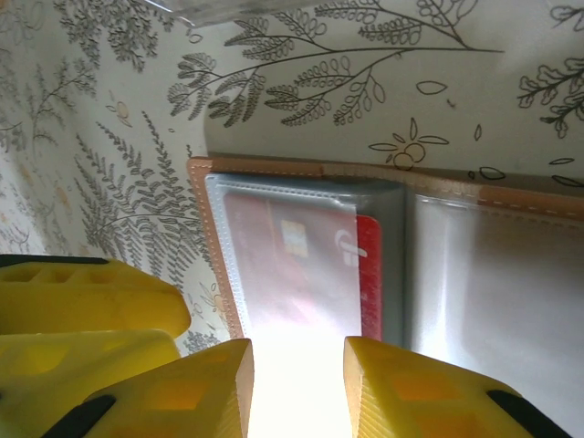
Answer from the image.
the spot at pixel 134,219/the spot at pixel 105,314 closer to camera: The spot at pixel 105,314
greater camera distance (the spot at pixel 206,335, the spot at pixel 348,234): The spot at pixel 206,335
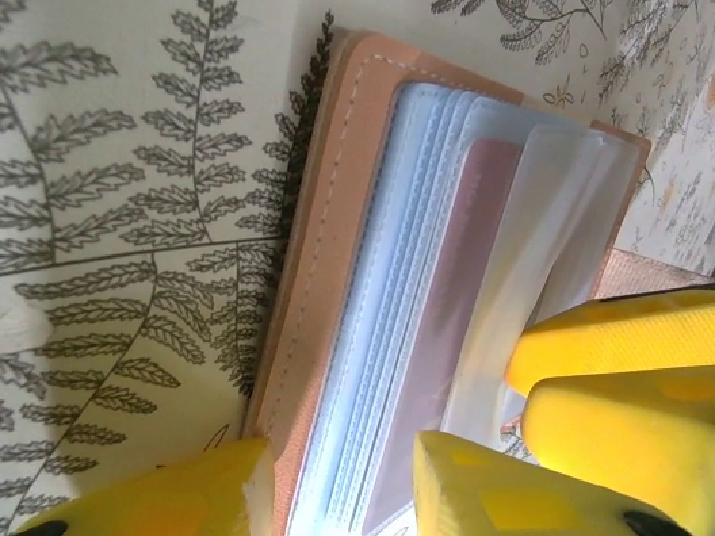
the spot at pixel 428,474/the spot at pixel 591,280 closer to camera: The spot at pixel 428,474
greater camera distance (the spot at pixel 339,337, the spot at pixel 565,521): The spot at pixel 339,337
